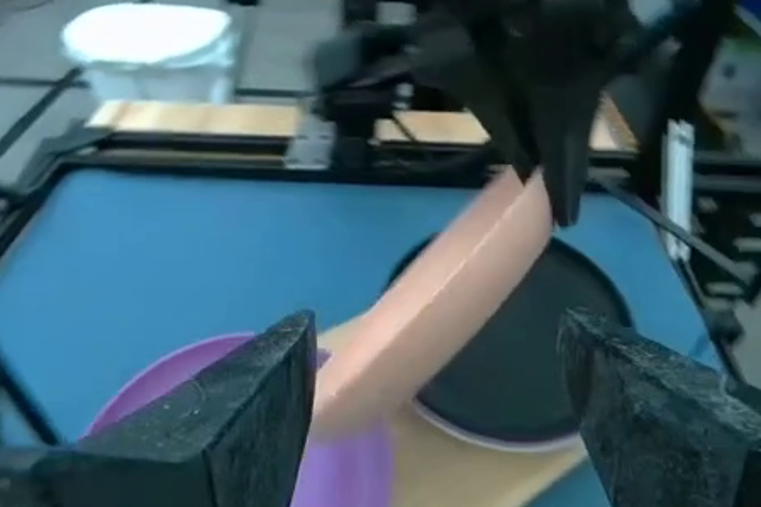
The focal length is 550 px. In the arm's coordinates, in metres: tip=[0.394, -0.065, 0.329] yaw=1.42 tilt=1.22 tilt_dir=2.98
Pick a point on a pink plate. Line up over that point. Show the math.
Pink plate: at (353, 487)
Where the gripper would land: below the image
Gap right in the image ~ -0.027 m
Gap up in the image ~ 0.091 m
Image right, in the arm's axes = (cos(yaw), sin(yaw)) = (cos(1.42), sin(1.42)) = (0.150, 0.989)
Image up, in the arm's axes = (-sin(yaw), cos(yaw)) = (-0.989, 0.150)
Move = gap right * image right + gap up * image up = -0.027 * (0.150, 0.989) + 0.091 * (-0.989, 0.150) = (-0.094, -0.013) m
Goal = tip + move = (0.394, -0.065) + (-0.094, -0.013) = (0.300, -0.078) m
Distance to move = sqrt((-0.094)**2 + (-0.013)**2) = 0.095 m
Lined up to begin with (within 0.02 m)? 0.095 >= 0.02, so no
